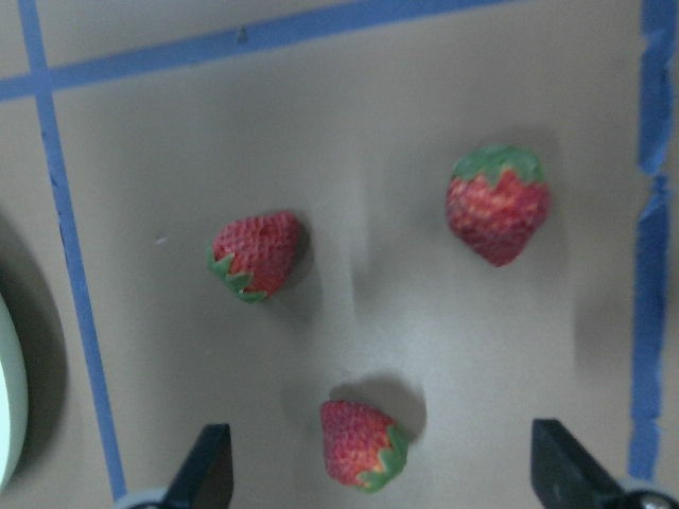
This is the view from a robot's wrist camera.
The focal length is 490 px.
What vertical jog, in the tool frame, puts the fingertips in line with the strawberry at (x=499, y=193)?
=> up 7.7 cm
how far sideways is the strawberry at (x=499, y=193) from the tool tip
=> right 3.4 cm
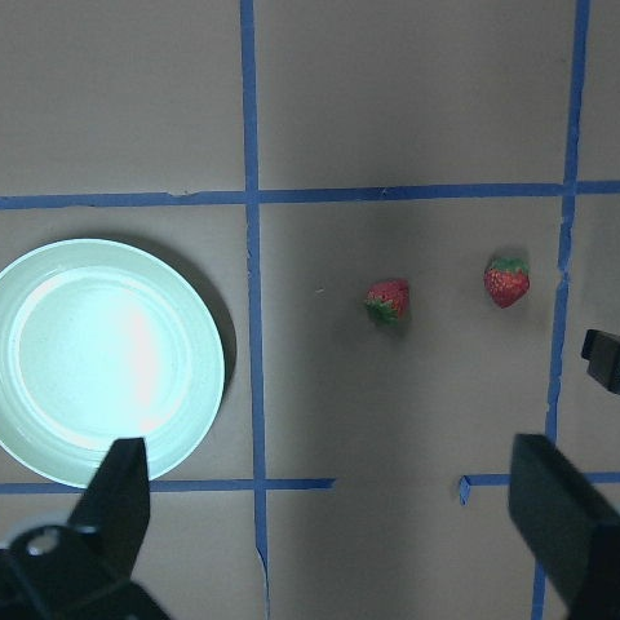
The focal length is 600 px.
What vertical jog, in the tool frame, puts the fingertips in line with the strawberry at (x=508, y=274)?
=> up 0.4 cm
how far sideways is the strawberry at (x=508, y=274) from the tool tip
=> right 14.4 cm
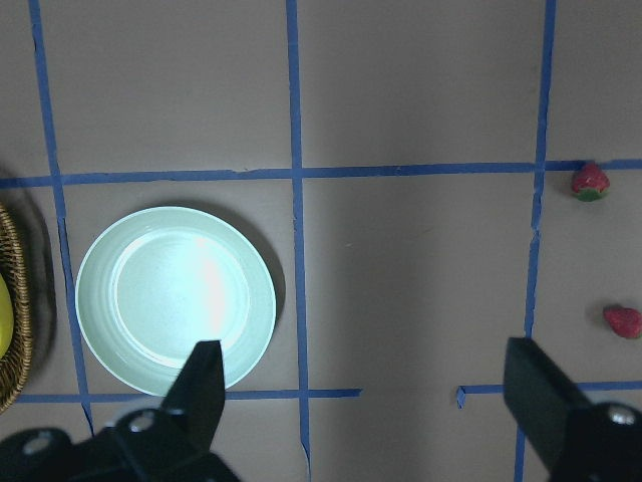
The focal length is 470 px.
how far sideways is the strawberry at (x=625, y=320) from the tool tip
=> right 27.8 cm
